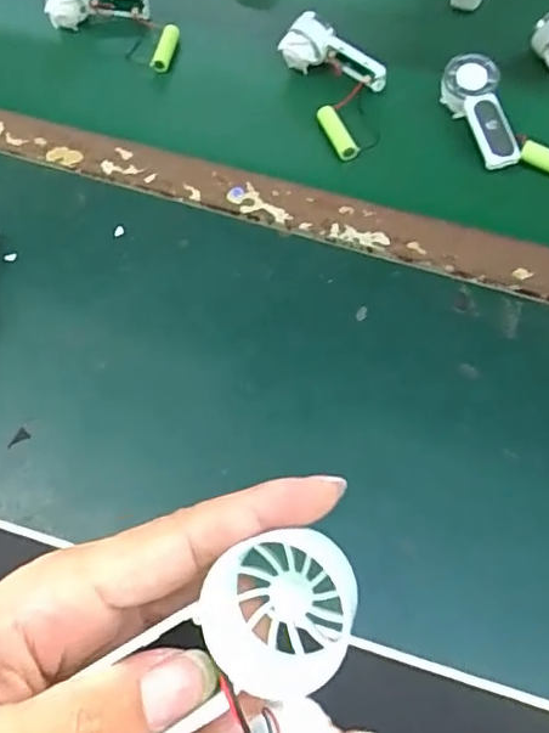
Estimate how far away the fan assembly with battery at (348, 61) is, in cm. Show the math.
Opposite edges: (290, 26), (360, 151)
Physical size ≈ 11.5 cm
Apparent size = sqrt((360 - 290)^2 + (151 - 26)^2) = 143 px
Focal length ≈ 680 px
Depth = focal length * physical size / apparent size = 680 * 11.5 / 143 = 54.7 cm
